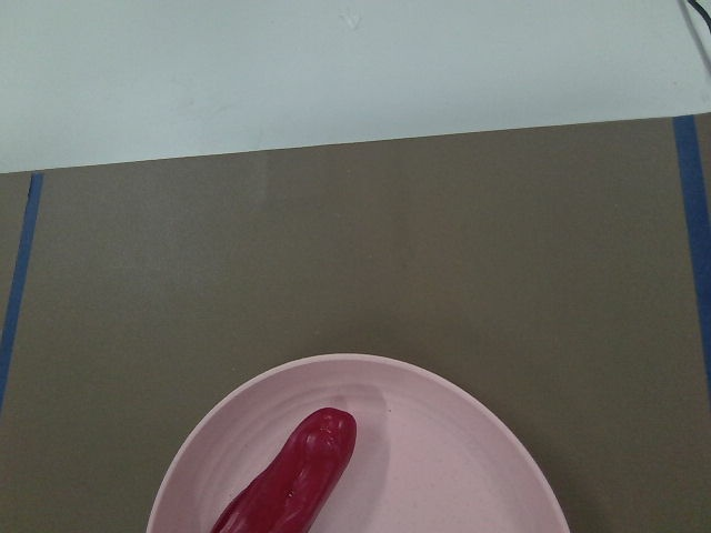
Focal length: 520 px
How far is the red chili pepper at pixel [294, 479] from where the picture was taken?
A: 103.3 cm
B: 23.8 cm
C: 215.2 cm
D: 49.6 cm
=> B
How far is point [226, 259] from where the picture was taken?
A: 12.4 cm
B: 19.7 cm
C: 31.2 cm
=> C
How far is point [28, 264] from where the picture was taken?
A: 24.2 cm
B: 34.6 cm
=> B
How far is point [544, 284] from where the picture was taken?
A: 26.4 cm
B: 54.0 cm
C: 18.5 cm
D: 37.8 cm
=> A
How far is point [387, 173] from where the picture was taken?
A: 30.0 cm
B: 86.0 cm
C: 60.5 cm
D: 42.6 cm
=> A
